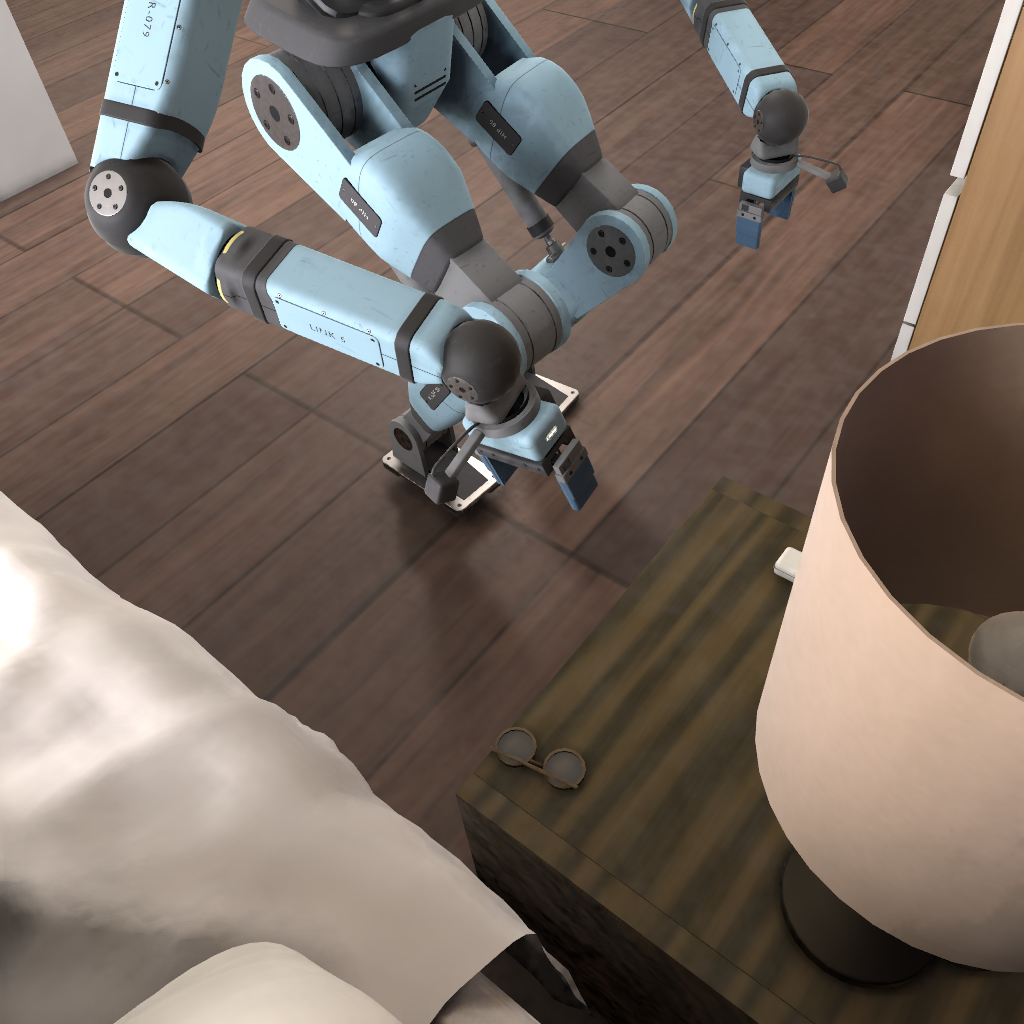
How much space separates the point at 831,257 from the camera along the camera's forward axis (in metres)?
2.246

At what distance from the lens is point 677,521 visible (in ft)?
5.619

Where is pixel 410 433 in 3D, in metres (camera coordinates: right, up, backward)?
(-0.189, 0.146, -1.674)

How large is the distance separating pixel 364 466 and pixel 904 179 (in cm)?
171.5

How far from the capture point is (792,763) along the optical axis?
0.530 metres

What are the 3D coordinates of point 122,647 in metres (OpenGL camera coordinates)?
(-0.369, -0.128, -0.850)

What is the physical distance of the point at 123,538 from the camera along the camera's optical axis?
1.777 meters

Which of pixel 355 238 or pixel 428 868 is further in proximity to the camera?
pixel 355 238

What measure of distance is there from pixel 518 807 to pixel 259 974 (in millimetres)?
470

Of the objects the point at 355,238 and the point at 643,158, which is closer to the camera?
the point at 355,238

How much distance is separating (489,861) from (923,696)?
71.9 centimetres

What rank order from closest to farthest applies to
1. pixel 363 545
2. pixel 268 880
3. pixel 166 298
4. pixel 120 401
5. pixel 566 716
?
1. pixel 268 880
2. pixel 566 716
3. pixel 363 545
4. pixel 120 401
5. pixel 166 298

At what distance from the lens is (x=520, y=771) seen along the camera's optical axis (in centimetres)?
92.1

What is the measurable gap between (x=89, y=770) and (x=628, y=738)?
0.511 meters

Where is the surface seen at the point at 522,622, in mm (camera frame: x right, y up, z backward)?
(19, -195, -1583)

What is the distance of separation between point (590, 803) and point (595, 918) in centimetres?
10.7

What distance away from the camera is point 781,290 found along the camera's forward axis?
7.118 feet

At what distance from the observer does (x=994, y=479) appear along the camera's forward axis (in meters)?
0.576

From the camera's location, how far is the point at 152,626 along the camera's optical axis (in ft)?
2.924

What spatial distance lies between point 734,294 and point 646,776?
154.5 centimetres

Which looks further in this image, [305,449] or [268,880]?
[305,449]

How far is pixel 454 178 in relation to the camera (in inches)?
49.87

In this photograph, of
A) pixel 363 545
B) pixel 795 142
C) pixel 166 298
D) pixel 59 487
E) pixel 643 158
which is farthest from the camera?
pixel 643 158
